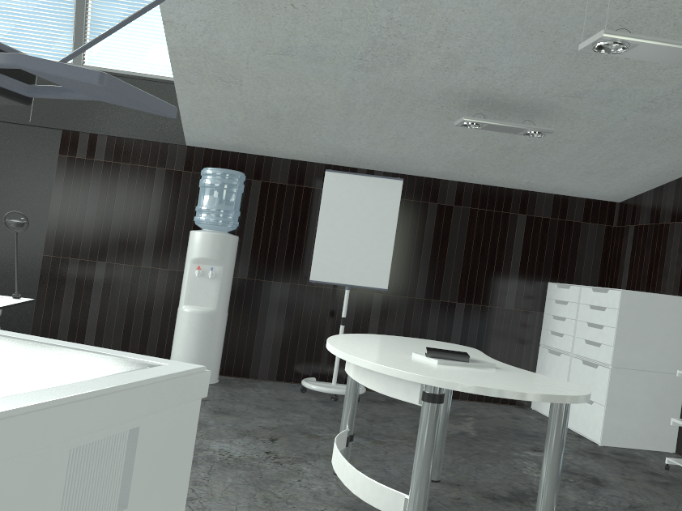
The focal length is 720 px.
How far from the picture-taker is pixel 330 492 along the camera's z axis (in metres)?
3.53

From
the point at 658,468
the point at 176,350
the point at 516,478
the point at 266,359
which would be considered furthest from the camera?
the point at 266,359

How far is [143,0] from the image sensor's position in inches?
40.8

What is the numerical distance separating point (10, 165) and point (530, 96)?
4.33 metres

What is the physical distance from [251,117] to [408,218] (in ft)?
6.06

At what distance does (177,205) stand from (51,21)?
5367 mm

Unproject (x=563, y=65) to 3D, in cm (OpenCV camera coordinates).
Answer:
(126, -108, 412)

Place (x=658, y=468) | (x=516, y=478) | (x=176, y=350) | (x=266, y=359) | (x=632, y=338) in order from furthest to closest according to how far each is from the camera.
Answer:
(x=266, y=359) > (x=176, y=350) > (x=632, y=338) > (x=658, y=468) > (x=516, y=478)

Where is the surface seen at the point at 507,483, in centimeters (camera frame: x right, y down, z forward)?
(94, 129, 409)

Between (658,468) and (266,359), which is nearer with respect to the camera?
(658,468)

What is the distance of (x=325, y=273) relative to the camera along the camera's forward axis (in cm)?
604

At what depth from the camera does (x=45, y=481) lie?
79cm

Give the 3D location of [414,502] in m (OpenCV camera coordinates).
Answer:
(0.27, 0.92, 2.70)

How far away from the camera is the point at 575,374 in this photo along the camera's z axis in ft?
19.4

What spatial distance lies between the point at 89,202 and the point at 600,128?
4.15m

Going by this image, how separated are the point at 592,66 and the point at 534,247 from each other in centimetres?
279

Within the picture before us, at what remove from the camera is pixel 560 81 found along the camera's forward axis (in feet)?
14.2

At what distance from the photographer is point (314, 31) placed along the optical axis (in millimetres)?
3987

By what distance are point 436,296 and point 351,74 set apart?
2.68 meters

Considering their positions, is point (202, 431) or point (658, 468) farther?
point (658, 468)

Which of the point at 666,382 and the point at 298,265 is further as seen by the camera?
the point at 298,265

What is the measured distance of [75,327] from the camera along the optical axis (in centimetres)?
615

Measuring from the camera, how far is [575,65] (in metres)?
4.10
